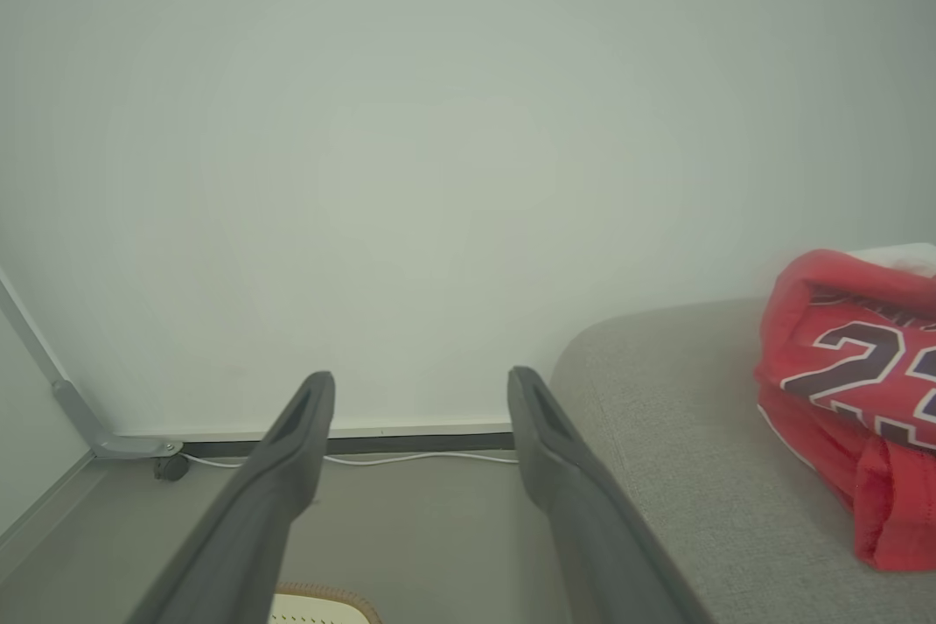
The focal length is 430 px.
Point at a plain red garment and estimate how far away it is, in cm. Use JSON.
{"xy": [864, 373], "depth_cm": 21.9}
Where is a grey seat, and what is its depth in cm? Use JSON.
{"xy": [654, 389], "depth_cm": 38.6}
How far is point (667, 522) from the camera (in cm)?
28.0
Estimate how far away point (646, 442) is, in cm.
34.0
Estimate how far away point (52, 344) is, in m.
0.890
